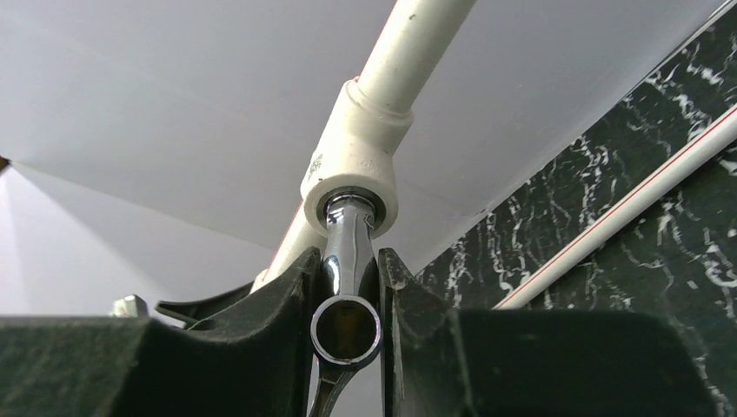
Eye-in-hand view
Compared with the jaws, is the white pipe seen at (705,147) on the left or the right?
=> right
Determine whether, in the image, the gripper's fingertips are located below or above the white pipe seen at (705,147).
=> below
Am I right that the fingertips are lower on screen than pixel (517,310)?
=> no
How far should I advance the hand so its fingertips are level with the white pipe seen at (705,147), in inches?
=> 8.4 in
